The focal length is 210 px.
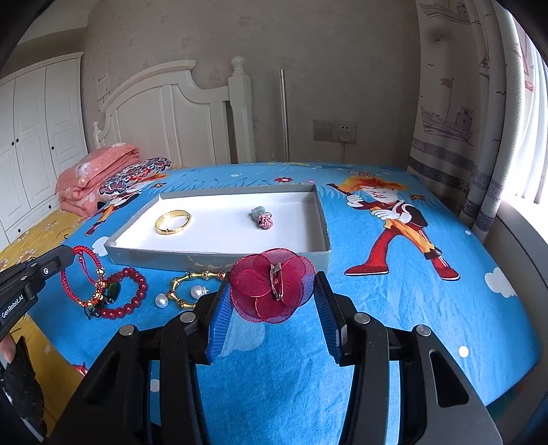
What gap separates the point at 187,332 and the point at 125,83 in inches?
61.15

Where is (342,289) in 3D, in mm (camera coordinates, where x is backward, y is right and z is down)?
(-197, 66, 63)

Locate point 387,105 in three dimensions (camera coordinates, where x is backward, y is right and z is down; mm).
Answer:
(-645, 438, -475)

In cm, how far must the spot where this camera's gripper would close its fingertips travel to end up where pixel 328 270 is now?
10.9

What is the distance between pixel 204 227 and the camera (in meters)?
0.30

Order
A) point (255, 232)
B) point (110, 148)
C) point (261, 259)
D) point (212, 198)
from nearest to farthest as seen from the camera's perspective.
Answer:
point (261, 259) < point (255, 232) < point (212, 198) < point (110, 148)

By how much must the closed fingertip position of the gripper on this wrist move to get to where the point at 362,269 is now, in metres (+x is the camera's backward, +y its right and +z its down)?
(-0.087, 0.094, 0.012)

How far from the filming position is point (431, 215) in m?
0.30

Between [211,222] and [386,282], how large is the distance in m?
0.25

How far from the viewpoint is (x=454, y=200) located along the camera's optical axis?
0.41 metres

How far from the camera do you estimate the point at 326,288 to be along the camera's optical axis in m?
0.10

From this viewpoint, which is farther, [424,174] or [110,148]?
[110,148]

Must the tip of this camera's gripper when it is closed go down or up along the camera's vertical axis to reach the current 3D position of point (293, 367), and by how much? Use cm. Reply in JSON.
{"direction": "down", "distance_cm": 7.0}

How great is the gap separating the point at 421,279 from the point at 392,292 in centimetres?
4.5

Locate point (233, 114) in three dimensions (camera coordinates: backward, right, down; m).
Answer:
(-0.847, -0.192, -0.505)

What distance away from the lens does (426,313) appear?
0.500 ft

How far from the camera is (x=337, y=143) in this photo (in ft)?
2.63

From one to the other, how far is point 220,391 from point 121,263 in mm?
222

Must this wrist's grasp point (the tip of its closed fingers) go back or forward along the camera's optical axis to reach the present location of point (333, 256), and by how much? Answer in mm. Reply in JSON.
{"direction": "forward", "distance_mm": 109}

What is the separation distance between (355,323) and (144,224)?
35.3cm

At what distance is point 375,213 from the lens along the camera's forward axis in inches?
12.45

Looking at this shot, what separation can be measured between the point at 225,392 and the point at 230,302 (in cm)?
8.2

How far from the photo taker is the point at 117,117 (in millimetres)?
1059

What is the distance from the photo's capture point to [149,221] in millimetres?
323

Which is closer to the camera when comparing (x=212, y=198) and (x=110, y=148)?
(x=212, y=198)

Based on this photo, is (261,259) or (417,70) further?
(417,70)

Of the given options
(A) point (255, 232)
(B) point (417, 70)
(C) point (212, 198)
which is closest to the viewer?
(A) point (255, 232)
